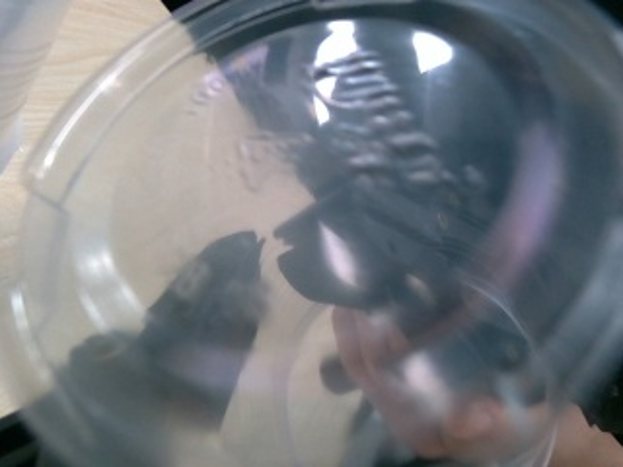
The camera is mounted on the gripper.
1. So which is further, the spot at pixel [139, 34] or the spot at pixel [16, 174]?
The spot at pixel [139, 34], by depth.
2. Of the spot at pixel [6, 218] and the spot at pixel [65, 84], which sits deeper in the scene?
The more distant is the spot at pixel [65, 84].
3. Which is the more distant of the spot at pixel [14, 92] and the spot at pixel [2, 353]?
The spot at pixel [2, 353], it's more distant.
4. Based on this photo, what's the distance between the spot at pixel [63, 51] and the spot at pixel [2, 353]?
24.6 centimetres
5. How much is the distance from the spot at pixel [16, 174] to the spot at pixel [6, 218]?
3.3 centimetres
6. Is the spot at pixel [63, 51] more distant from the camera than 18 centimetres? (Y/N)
Y
